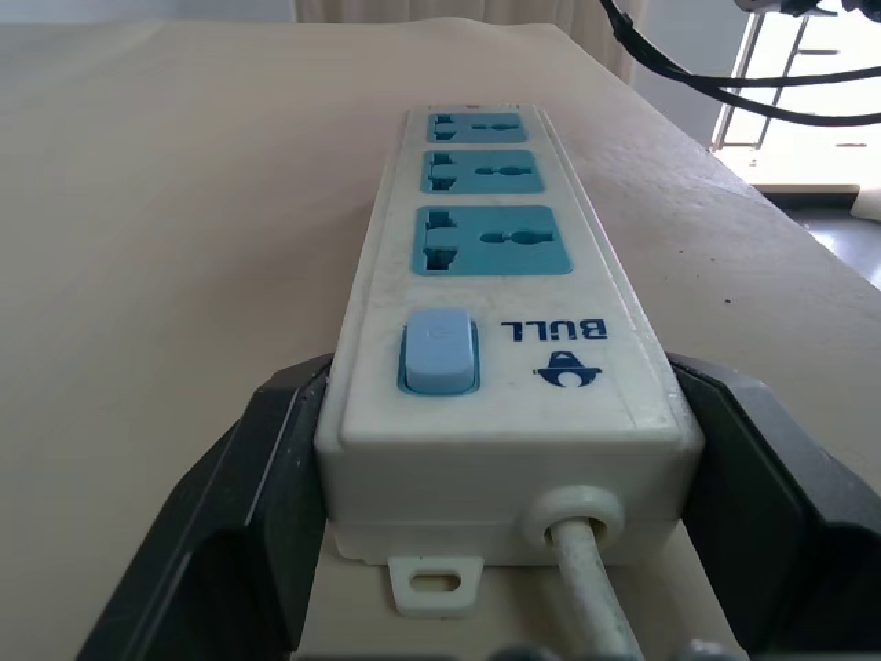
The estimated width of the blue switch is 1.1 cm.
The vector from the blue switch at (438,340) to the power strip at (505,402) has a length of 1.5 cm.
